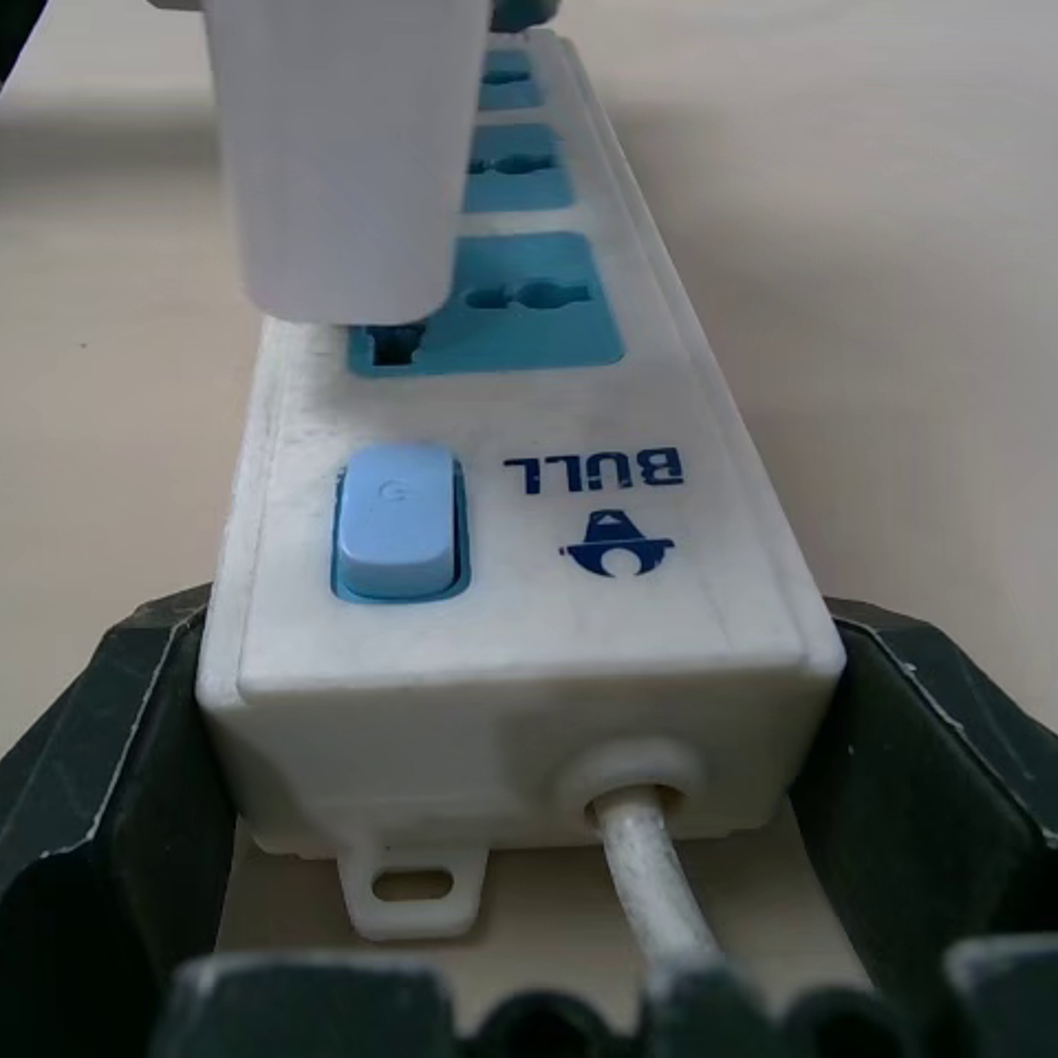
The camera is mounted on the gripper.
Input: Edge to edge, how wide is the pale blue switch? Answer in a sentence.
Output: The physical width of the pale blue switch comes out to 0.4 in.
Input: Estimate how far from the lens the power strip is. Answer in a sentence.
Output: The picture puts the power strip at a depth of 2.9 in.
Input: How far off is the pale blue switch from whoever took this picture? Answer in a sentence.
Output: The z-distance from the camera to the pale blue switch is 2.9 in.
